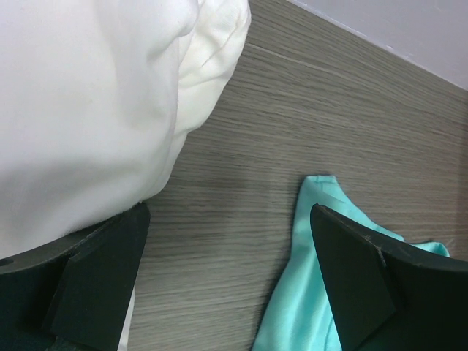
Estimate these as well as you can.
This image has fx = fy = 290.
> Can you tell how far the teal cloth located at [297, 323] is from the camera? Use a full sentence.
The estimated depth of the teal cloth located at [297, 323] from the camera is 189mm.
> whats the distance gripper tips -> the fabric located at [107, 82]
Use a full sentence.
From the end effector fingertips to the fabric located at [107, 82] it is 82mm.
> Compared with the jaws, is the teal cloth located at [297, 323] on the left or the right? Use a full sentence.
The teal cloth located at [297, 323] is positioned to the gripper's right.
